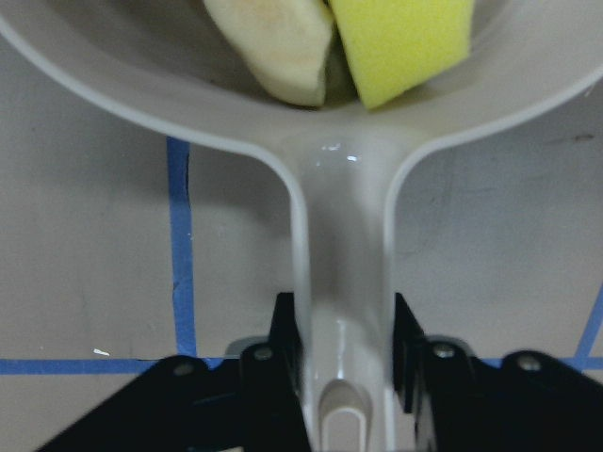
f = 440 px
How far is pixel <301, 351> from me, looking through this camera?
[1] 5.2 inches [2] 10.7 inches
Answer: 1
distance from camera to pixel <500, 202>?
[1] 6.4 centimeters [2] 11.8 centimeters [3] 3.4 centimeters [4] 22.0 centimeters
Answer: 4
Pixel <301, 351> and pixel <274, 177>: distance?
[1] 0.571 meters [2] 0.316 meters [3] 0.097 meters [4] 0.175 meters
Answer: 3
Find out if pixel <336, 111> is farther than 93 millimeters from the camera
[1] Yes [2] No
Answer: 1
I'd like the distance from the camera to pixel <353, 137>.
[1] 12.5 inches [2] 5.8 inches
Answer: 2
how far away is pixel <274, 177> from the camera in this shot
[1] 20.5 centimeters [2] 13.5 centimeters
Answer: 1
